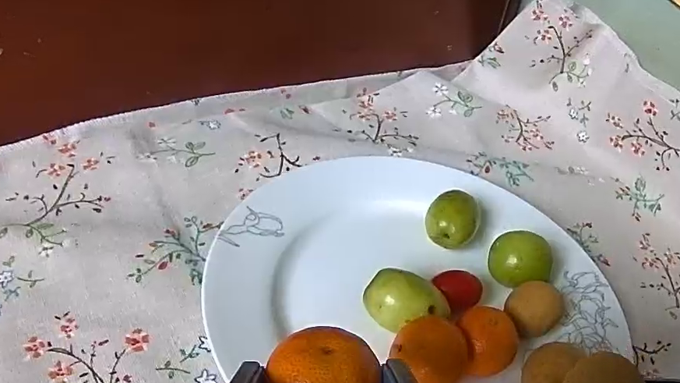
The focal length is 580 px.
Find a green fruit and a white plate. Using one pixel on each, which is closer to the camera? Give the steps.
Green fruit: at (397, 296), depth ~ 24.1 cm
White plate: at (294, 257), depth ~ 27.5 cm
Compare the depths: 24.1 < 27.5
Answer: green fruit
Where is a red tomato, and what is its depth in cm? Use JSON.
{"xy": [463, 289], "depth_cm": 26.0}
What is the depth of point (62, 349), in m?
0.22
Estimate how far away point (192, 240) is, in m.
0.28
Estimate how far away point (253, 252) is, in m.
0.27
